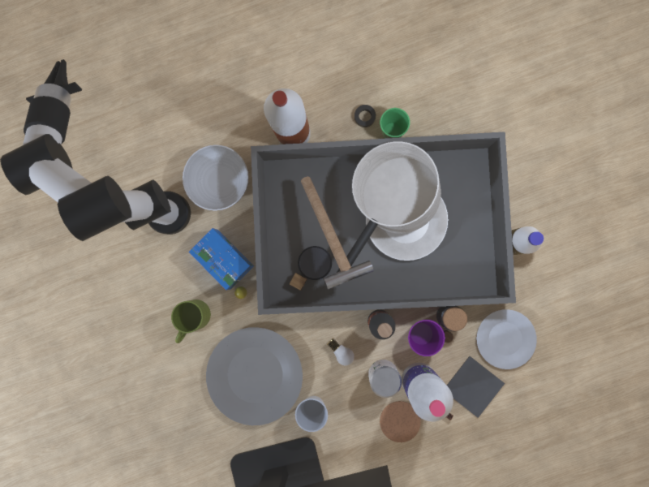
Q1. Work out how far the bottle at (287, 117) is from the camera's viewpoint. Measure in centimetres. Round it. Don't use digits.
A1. One hundred twenty-six centimetres

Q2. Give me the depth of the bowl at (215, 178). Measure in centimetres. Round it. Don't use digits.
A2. One hundred fifty-two centimetres

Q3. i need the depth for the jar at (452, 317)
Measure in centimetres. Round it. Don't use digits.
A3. One hundred thirty-eight centimetres

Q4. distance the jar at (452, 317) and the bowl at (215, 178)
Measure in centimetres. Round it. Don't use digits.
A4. Sixty-nine centimetres

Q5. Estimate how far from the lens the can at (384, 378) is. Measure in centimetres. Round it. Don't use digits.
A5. One hundred thirty-seven centimetres

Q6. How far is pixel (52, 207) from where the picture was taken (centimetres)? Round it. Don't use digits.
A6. One hundred fifty-three centimetres

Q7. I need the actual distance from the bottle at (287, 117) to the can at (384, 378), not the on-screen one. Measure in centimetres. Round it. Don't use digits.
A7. Sixty-four centimetres

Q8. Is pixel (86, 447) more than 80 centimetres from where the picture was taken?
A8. Yes

